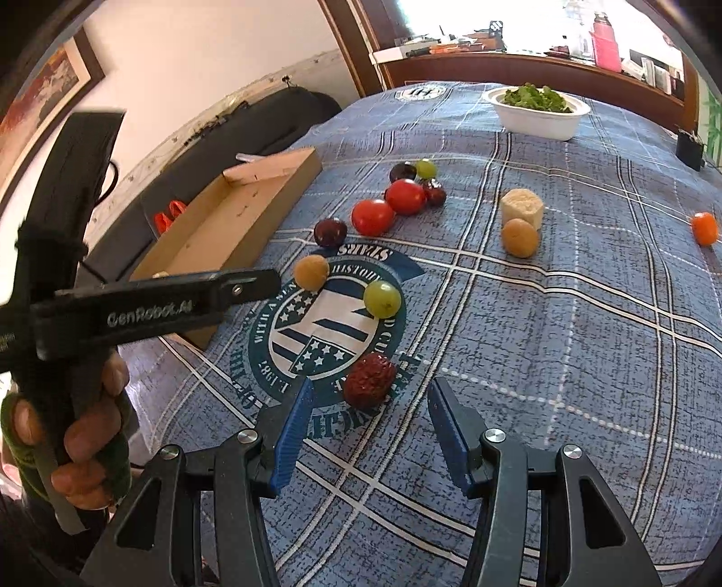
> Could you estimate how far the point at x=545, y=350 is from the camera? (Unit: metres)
0.129 metres
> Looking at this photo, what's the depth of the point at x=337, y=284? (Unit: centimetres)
20.9 centimetres
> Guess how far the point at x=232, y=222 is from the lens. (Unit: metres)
0.338 metres
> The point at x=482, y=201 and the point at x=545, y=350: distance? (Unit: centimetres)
14.7 centimetres
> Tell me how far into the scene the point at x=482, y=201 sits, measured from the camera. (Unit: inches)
8.6 inches
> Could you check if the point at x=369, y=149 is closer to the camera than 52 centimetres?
yes
